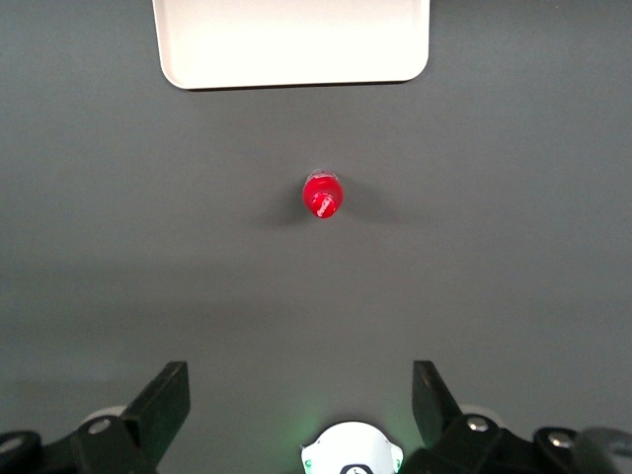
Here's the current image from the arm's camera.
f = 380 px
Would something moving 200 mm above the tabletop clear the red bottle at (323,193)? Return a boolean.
true
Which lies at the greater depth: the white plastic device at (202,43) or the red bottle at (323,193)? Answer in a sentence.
That would be the white plastic device.
